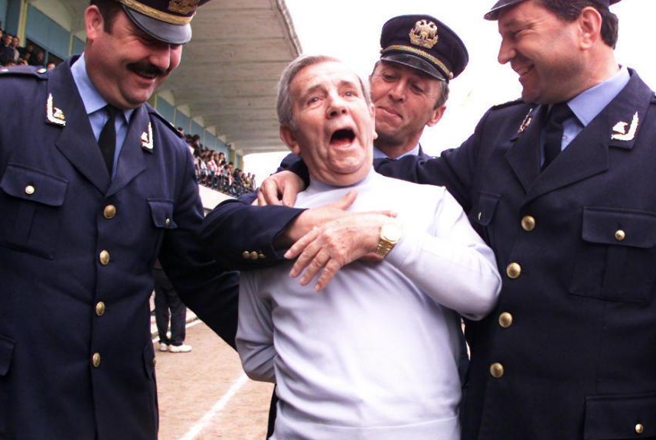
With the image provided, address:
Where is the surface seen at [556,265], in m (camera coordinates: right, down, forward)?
(0.61, 0.12, 2.05)

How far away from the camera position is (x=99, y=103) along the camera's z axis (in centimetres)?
247

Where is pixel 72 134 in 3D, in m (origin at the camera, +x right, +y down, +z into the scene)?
(-0.78, -0.26, 2.35)

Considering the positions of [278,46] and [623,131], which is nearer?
[623,131]

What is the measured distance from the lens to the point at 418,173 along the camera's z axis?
2660mm

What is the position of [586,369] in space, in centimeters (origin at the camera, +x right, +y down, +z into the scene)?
(67, 38, 198)

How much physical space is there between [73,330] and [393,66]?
191 cm

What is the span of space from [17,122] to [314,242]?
0.98 m

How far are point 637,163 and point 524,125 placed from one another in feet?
1.38

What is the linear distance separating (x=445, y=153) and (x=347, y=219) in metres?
0.72

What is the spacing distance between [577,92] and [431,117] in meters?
1.35

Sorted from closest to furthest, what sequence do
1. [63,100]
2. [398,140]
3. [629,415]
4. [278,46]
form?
[629,415], [63,100], [398,140], [278,46]

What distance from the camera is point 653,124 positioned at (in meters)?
2.10

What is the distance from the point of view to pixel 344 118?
2253 mm

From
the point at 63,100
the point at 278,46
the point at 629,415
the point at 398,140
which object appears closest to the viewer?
the point at 629,415

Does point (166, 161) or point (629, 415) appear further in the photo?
point (166, 161)

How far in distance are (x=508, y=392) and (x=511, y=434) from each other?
0.11m

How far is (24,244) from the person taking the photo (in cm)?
220

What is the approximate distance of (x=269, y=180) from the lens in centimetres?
249

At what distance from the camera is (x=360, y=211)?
2.22 m

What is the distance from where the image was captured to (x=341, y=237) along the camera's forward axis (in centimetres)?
201

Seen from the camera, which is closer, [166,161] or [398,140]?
[166,161]

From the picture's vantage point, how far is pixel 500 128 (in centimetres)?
249
